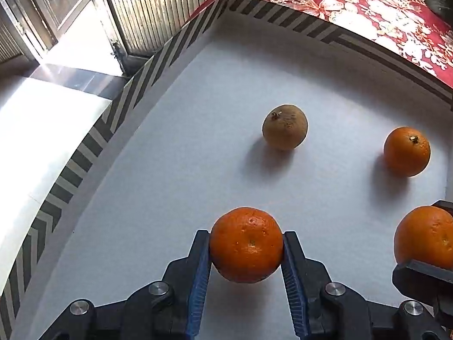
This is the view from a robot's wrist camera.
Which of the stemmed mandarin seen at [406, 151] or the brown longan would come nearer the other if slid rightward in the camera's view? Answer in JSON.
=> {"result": "the brown longan"}
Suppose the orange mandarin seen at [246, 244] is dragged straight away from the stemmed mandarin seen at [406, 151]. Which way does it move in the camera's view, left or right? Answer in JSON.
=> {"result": "left"}
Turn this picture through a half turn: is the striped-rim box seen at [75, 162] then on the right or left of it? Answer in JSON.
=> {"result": "right"}
